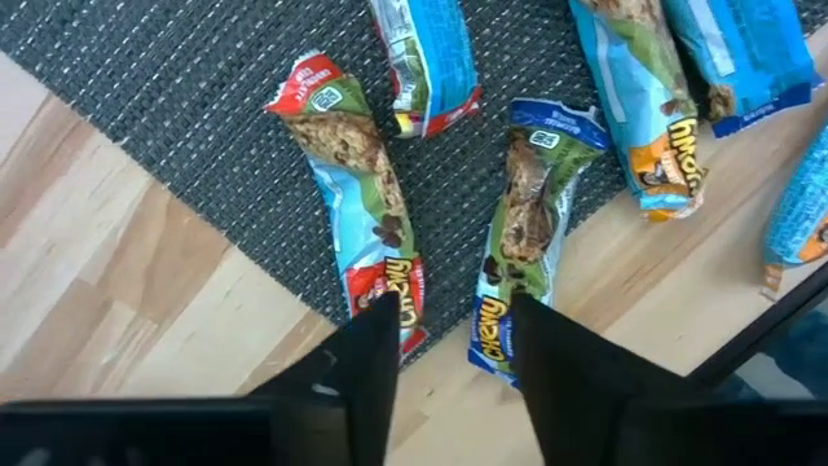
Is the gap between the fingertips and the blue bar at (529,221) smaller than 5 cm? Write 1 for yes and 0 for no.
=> 0
